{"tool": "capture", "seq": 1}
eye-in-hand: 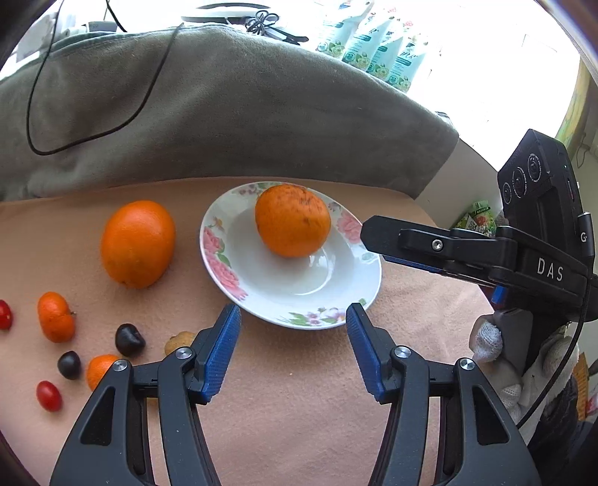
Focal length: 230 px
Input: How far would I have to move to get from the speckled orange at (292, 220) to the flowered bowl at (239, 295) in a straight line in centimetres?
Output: ~8.1 centimeters
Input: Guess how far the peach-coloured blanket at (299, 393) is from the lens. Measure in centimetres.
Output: ~14.9 centimeters
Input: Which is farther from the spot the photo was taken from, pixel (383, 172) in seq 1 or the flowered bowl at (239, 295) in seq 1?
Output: pixel (383, 172) in seq 1
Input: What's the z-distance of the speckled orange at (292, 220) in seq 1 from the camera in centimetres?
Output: ~20.0 centimeters
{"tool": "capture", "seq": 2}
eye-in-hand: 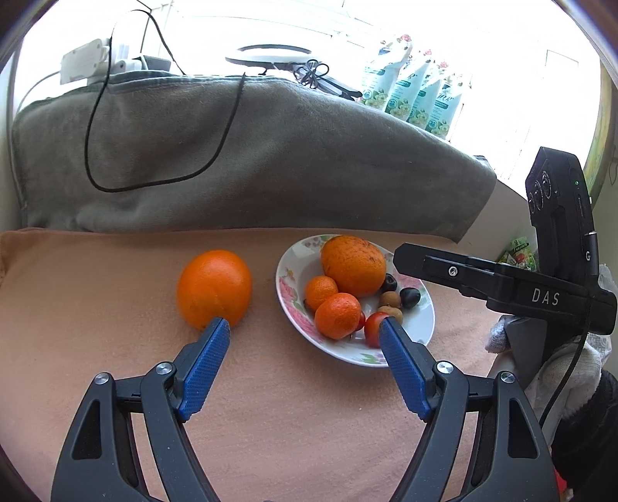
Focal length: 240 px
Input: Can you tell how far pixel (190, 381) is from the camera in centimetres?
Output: ~6.7 centimeters
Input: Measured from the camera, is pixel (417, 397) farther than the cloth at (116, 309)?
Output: no
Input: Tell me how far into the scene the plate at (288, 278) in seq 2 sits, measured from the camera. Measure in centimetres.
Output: ~23.5 centimeters
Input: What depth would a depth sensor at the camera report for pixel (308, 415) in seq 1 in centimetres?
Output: ~13.7 centimeters
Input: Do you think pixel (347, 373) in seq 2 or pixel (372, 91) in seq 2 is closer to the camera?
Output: pixel (347, 373) in seq 2
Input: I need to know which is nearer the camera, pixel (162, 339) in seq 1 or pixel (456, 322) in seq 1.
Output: pixel (162, 339) in seq 1
